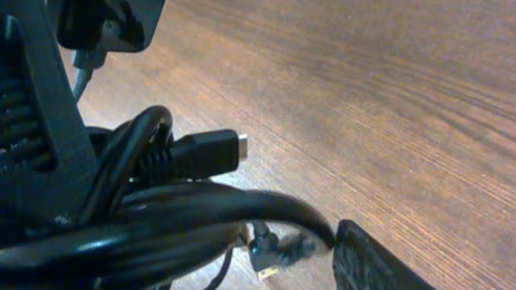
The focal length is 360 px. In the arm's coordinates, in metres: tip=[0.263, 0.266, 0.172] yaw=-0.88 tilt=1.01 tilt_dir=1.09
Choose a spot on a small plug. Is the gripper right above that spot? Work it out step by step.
Small plug: at (216, 145)
Where the gripper would land: (394, 266)
Error right in the image ~ -0.020 m
Error up in the image ~ 0.032 m
Image right, in the arm's axes = (cos(yaw), sin(yaw)) = (cos(-0.88), sin(-0.88)) = (0.637, -0.771)
Image up, in the arm's axes = (-sin(yaw), cos(yaw)) = (0.771, 0.637)
Move = error right * image right + error up * image up = -0.020 * (0.637, -0.771) + 0.032 * (0.771, 0.637) = (0.012, 0.036) m
Goal = tip + move = (0.263, 0.266) + (0.012, 0.036) = (0.275, 0.302) m
Distance to move = sqrt(0.012**2 + 0.036**2) = 0.038 m
Lined up (within 0.02 m)? 0.038 >= 0.02, so no
